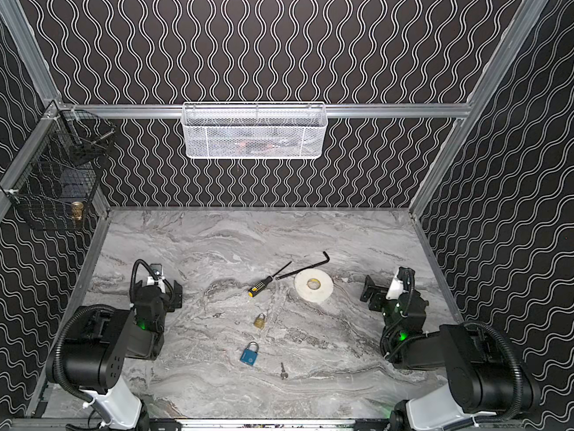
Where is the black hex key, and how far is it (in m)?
(324, 253), 1.096 m
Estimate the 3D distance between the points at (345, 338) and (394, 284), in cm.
21.0
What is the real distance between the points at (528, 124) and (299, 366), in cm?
80.0
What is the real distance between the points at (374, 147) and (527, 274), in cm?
54.3
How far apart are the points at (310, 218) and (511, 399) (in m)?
0.826
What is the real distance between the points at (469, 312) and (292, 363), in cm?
56.8
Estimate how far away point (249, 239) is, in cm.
113.5
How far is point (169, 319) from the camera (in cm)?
94.9
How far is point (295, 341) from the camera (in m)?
0.908
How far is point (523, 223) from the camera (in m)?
0.765
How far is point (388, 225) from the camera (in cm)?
118.0
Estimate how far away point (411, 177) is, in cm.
115.1
